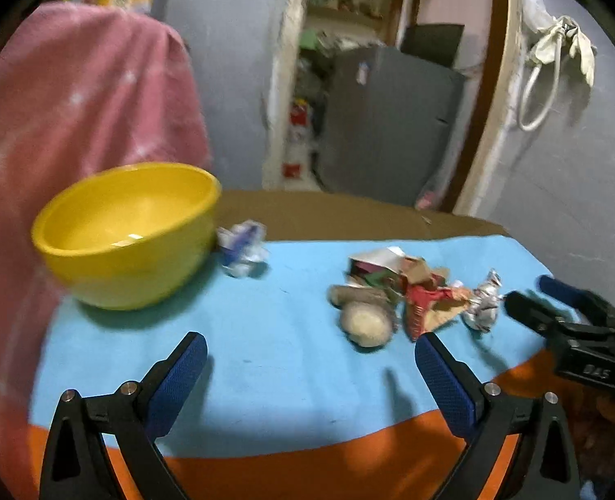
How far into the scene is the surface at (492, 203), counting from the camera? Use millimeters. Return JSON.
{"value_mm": 758}

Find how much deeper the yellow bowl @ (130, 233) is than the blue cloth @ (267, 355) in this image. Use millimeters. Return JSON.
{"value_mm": 49}

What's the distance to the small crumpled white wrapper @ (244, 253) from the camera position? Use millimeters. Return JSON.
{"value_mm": 158}

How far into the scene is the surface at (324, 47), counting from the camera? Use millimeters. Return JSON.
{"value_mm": 1217}

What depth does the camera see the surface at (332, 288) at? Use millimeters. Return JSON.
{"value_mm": 168}

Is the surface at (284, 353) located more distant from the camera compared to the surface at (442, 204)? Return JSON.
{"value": false}

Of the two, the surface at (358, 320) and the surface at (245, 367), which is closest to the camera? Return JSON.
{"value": "surface at (245, 367)"}

